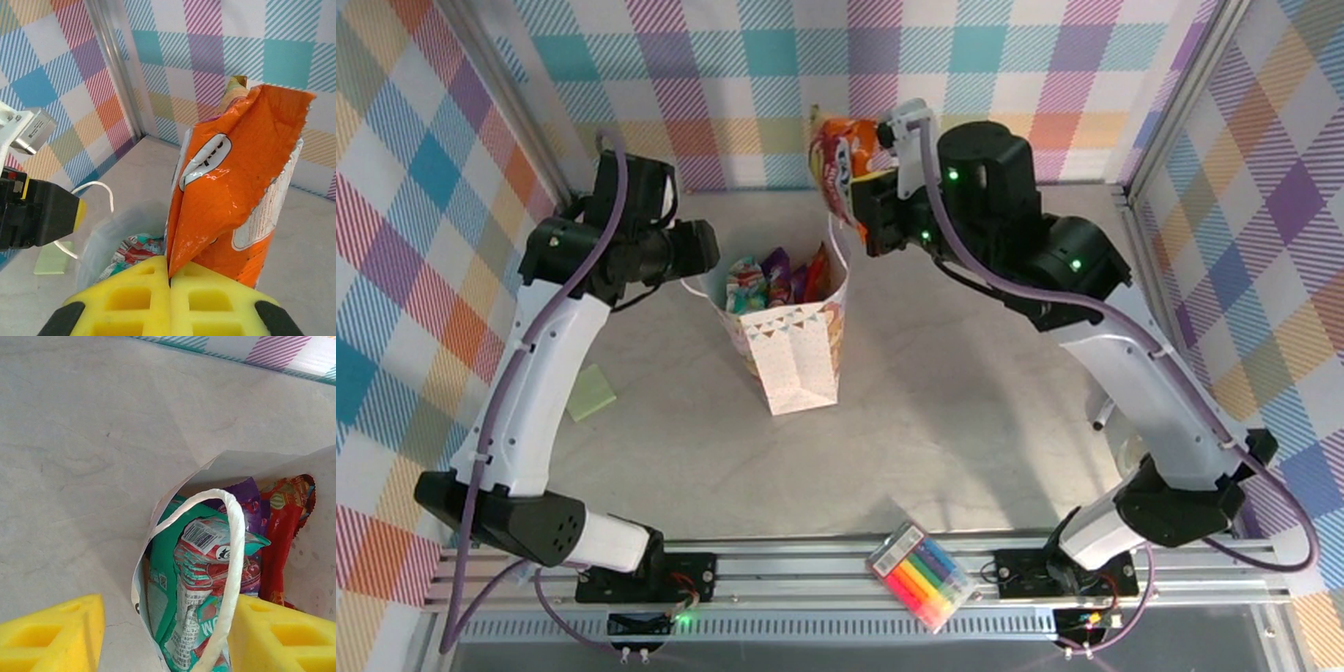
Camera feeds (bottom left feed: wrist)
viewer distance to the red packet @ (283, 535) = 0.248 m.
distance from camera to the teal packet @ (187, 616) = 0.177 m.
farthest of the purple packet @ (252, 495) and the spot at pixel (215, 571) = The purple packet @ (252, 495).
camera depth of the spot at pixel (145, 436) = 0.454 m.
